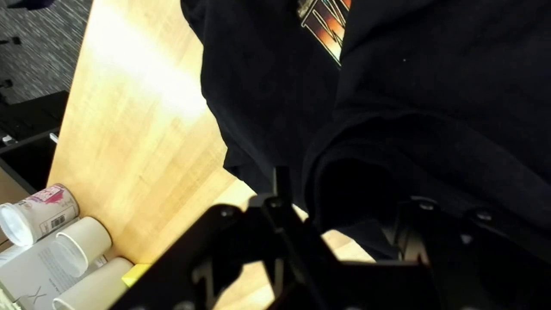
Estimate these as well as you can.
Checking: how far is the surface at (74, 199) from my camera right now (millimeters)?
Roughly 597 mm from the viewpoint.

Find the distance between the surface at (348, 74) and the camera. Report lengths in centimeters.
Looks like 21.2 cm.

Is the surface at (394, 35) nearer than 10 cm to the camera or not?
no

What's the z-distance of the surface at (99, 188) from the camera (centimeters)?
About 53.8 cm from the camera.

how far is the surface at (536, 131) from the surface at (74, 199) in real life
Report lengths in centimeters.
Roughly 68.1 cm in a straight line.

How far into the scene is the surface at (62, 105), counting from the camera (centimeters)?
196.2 cm from the camera.

